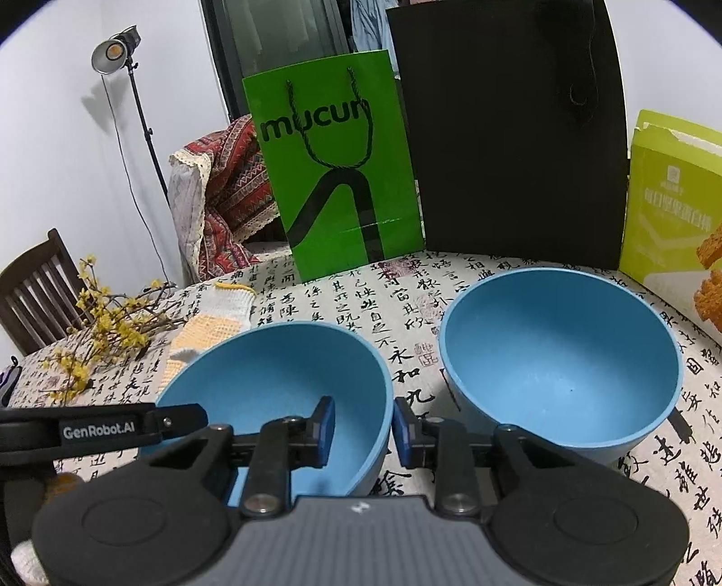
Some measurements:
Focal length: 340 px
range the calligraphy-print tablecloth at 406,316 to the black paper bag at 515,135 (centimeters): 23.6
range pixel 91,225 to the green paper bag at 334,171 (centimeters): 133.5
range pixel 238,360 to pixel 573,361 (centimeters): 24.1
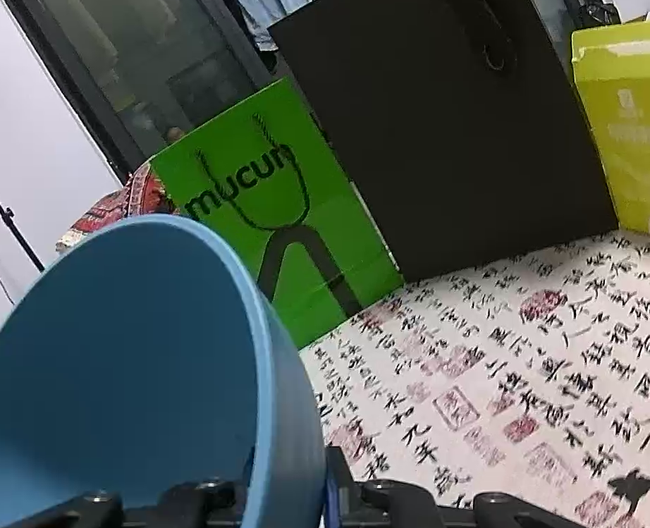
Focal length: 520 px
range the green bag at 272,223 to the calligraphy-print cloth at 575,392 (centimeters): 35.9
range pixel 340,400 to pixel 56,395 (centimeters): 33.6
range the black bag at 441,124 to pixel 521,275 (centimeters): 17.0
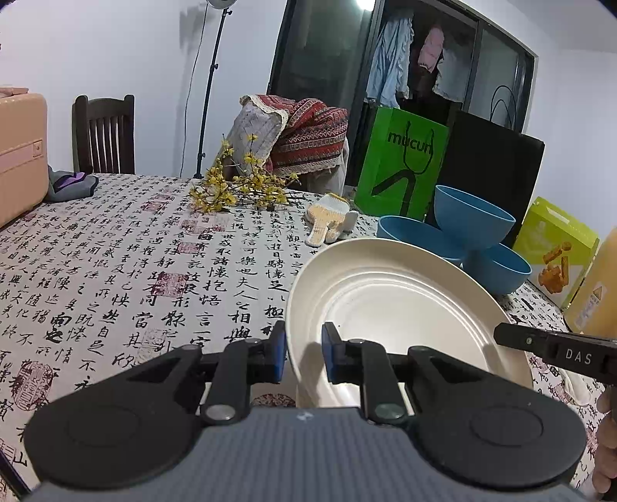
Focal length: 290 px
range pixel 214,73 to the calligraphy tablecloth at 116,270 (centimeters): 167.1
range pixel 364,271 to the cream plate at 386,309 (centimeters): 3.5
range pixel 160,286 to pixel 304,13 (centimeters): 219.2
